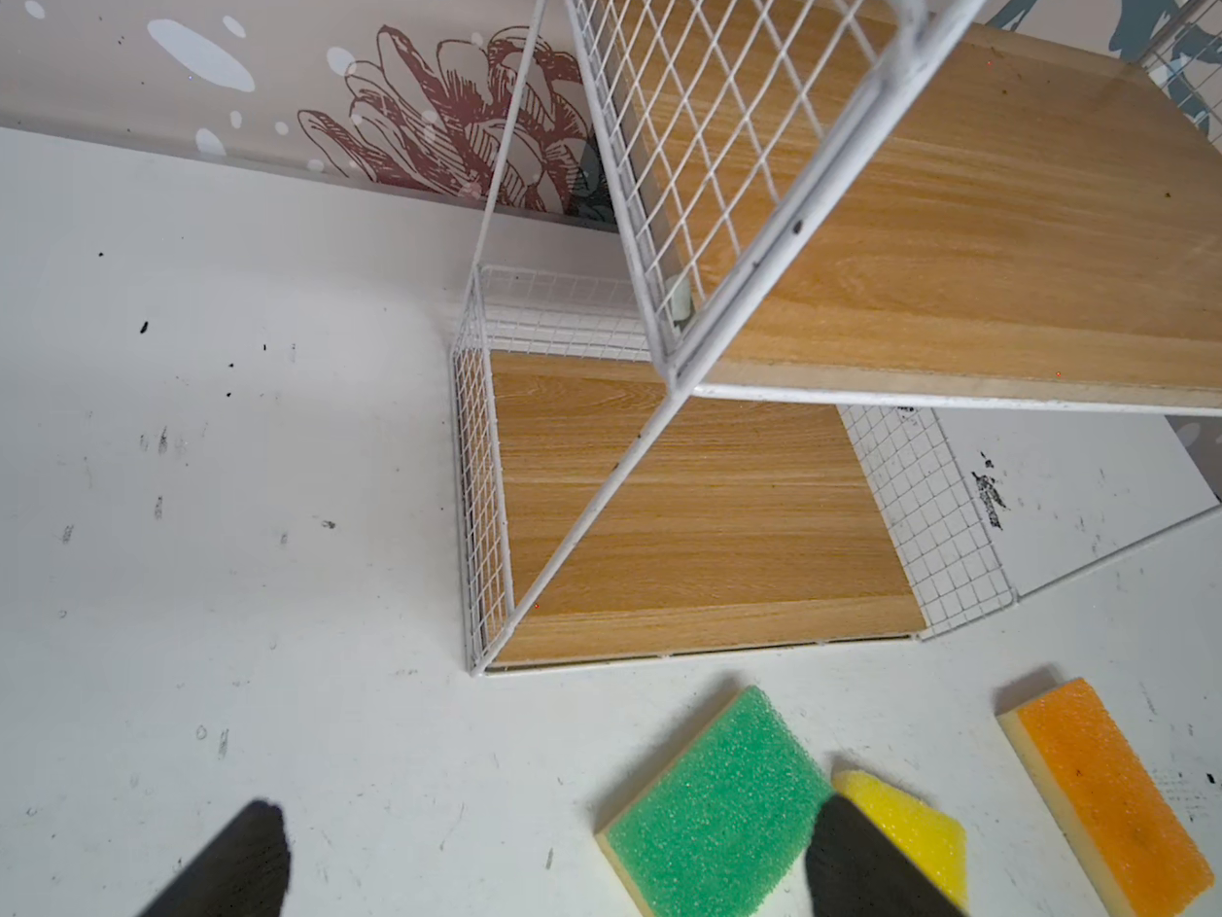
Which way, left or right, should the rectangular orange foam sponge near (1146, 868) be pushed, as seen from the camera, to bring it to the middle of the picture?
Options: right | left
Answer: left
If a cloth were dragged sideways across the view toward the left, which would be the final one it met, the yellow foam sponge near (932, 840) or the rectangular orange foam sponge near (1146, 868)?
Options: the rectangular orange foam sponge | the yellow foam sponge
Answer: the yellow foam sponge
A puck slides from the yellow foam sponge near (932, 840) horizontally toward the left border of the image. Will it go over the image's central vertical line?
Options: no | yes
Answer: yes
